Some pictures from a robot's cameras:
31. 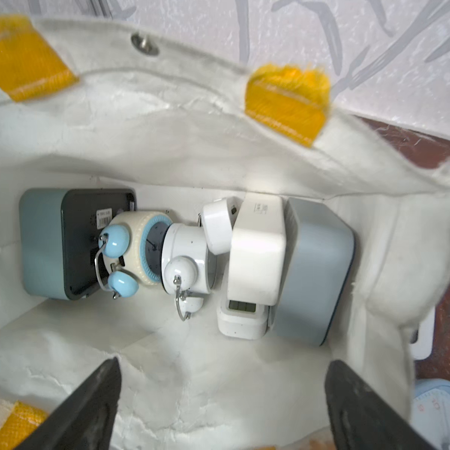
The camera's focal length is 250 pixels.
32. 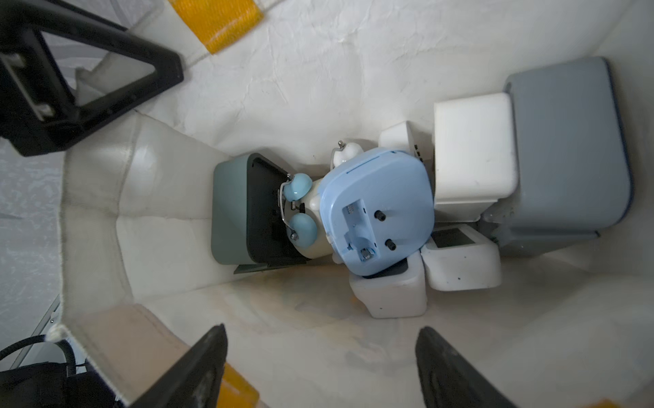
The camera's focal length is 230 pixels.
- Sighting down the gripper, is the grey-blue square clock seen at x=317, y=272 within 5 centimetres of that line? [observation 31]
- Nope
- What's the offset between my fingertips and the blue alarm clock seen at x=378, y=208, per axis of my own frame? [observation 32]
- 4.4 centimetres right, 0.7 centimetres up, 9.4 centimetres forward
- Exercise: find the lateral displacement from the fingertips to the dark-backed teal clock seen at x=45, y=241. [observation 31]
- 15.5 centimetres left
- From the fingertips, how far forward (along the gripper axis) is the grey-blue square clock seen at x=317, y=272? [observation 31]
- 9.5 centimetres
